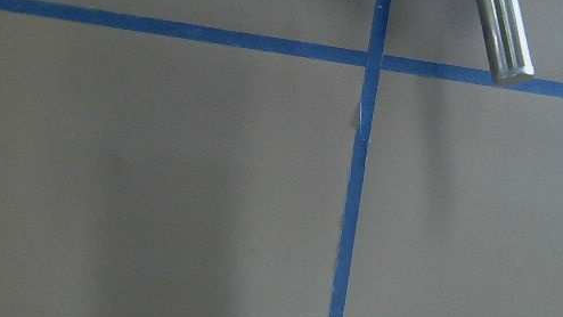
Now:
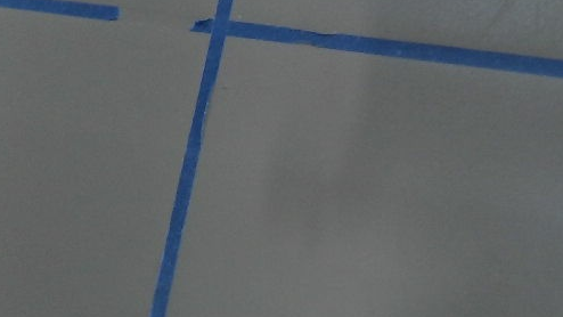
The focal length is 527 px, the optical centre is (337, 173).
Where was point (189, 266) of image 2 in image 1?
out of view
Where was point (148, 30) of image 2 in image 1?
out of view
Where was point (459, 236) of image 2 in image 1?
out of view
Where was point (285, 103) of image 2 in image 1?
out of view
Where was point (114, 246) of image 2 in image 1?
out of view
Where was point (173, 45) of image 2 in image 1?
out of view
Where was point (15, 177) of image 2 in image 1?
out of view
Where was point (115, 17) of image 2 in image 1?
out of view
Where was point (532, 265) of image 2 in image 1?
[53, 177]
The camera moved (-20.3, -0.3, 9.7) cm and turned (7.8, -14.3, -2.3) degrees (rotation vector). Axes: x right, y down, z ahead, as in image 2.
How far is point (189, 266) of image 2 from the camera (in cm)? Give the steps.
Match in image 1: out of view, so can't triangulate
Depth ≈ 32.0 cm
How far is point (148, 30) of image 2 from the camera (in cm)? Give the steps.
Match in image 1: out of view, so can't triangulate
Depth ≈ 34.1 cm
